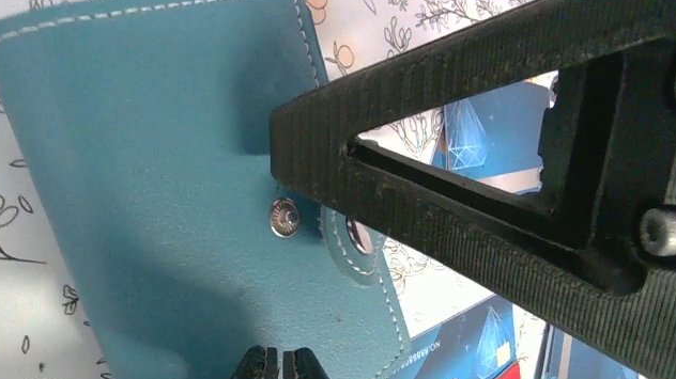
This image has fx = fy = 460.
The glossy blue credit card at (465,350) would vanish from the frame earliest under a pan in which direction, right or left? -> Left.
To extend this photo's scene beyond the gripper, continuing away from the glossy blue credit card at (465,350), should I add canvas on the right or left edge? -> Left.
